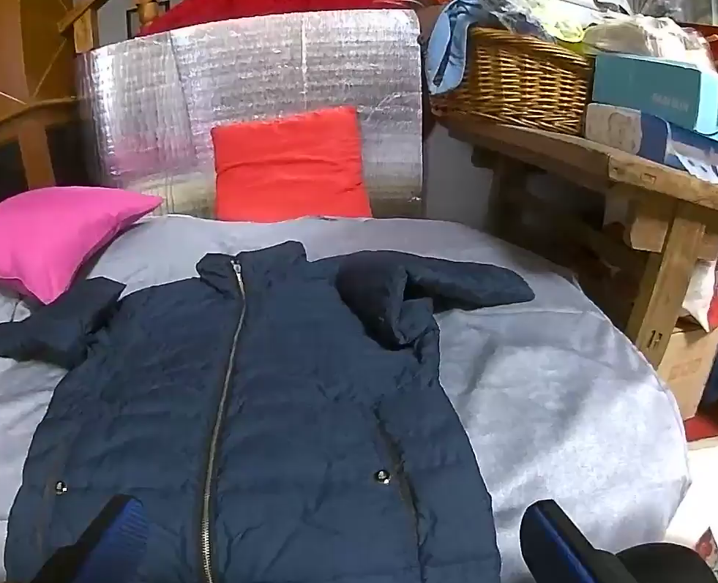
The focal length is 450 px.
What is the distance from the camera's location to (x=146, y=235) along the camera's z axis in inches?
34.94

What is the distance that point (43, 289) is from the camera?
2.159ft

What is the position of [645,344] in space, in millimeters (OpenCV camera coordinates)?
(548, 77, 728)

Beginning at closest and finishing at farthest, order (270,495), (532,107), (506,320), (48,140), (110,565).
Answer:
(110,565) < (270,495) < (506,320) < (532,107) < (48,140)

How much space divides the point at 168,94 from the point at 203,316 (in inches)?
34.13

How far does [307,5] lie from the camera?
1.082 metres

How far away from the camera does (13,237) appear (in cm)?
67.0

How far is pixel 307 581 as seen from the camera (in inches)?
11.23

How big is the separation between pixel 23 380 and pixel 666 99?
1.103 m

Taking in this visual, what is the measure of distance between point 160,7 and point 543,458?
150.6cm

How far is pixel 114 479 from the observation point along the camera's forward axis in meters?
0.337

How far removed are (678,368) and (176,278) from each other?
3.703ft

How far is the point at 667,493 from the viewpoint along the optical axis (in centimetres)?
38.7

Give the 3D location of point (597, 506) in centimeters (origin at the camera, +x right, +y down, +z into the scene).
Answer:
(23.9, 19.9, 35.8)

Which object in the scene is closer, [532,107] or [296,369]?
[296,369]

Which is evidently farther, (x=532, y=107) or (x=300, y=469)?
(x=532, y=107)

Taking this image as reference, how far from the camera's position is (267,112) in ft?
3.977

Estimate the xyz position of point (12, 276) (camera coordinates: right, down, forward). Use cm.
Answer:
(-62.9, -5.7, 64.8)

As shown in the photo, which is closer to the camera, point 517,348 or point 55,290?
point 517,348

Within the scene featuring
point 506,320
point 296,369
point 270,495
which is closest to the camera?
point 270,495

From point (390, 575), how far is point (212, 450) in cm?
19.8

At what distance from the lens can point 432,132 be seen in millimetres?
1292

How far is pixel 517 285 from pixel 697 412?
34.32 inches
